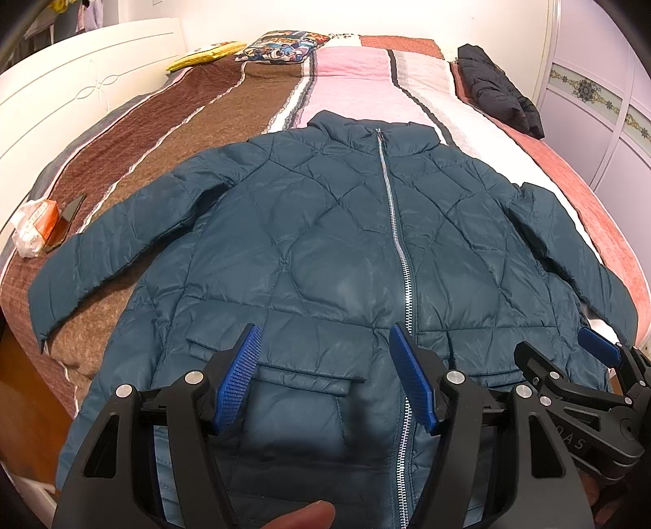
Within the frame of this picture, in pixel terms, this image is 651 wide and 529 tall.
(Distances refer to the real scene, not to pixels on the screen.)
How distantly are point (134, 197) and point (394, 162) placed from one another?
399mm

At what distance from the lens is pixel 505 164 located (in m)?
0.424

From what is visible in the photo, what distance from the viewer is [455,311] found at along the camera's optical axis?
0.656ft

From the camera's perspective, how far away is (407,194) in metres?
0.310

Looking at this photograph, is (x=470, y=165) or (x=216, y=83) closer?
(x=470, y=165)

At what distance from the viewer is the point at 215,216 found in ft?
0.903

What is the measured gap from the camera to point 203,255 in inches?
9.20

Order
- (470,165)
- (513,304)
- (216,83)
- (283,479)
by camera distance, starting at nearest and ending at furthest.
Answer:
1. (283,479)
2. (513,304)
3. (470,165)
4. (216,83)

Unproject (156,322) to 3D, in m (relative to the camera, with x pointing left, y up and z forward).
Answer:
(0.153, -0.051, 0.190)

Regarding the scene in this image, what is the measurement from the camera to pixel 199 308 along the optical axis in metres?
0.198

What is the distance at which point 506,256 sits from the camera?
268mm

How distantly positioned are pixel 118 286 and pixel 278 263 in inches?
8.35

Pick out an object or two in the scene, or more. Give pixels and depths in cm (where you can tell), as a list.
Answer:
- white headboard (81,94)
- white-orange packet (35,222)
- large teal quilted puffer jacket (326,244): 24.0 cm
- dark jacket (496,98): 65.4 cm

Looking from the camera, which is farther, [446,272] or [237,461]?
[446,272]

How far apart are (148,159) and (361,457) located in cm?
60.2

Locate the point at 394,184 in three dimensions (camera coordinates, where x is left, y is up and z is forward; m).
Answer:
(-0.098, 0.113, 0.323)

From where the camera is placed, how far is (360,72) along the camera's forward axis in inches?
33.72

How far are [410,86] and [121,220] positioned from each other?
1.144m
